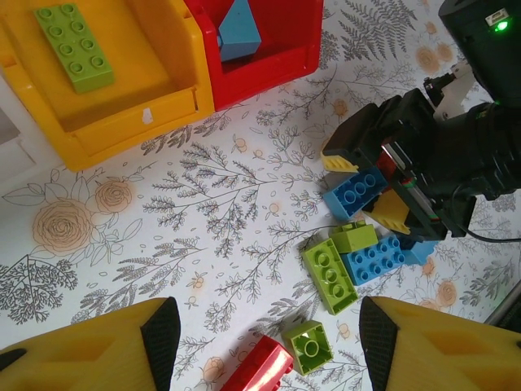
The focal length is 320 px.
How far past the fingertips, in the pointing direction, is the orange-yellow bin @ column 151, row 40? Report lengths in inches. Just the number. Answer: 9.6
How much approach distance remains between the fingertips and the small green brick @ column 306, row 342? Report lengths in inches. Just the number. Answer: 4.5
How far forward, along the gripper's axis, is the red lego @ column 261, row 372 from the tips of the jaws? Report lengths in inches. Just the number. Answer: 3.3
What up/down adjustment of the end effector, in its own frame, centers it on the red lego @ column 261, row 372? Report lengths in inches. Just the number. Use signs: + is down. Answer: 5.9
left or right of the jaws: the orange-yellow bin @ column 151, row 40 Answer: left
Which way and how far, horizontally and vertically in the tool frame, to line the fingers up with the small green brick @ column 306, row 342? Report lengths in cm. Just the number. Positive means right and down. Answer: (3.4, 15.3)
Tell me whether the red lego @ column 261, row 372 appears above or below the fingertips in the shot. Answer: below
